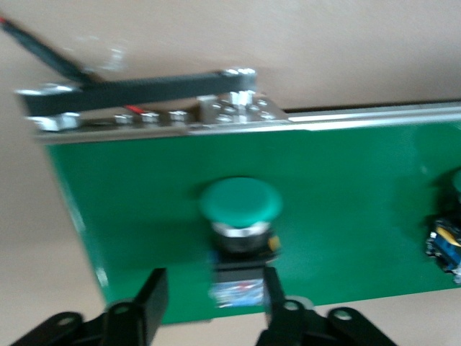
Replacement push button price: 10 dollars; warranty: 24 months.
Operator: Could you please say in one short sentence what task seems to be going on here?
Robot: The gripper seems to be reaching for a round-capped push button.
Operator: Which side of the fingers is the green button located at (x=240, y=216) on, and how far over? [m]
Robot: right 0.014
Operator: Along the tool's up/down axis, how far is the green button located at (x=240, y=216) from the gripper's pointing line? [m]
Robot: up 0.041
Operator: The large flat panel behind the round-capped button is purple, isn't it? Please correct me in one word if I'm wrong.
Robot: Green.
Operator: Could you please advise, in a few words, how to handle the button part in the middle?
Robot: Grip its body gently from both sides.
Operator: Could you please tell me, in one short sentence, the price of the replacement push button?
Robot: The replacement push button costs 10 dollars.
